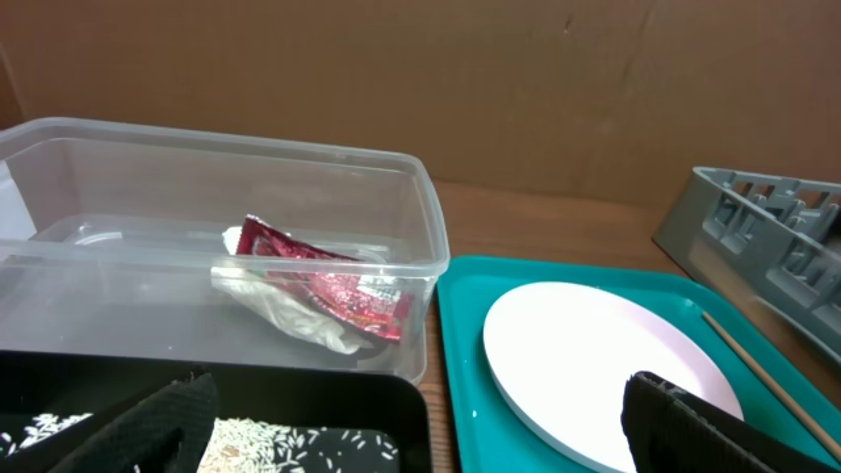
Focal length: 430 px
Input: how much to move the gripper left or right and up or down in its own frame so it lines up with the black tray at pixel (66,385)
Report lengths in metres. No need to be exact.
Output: 0.20 m to the left and 0.11 m down
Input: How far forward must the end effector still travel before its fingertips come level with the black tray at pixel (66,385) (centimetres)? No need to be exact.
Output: 10 cm
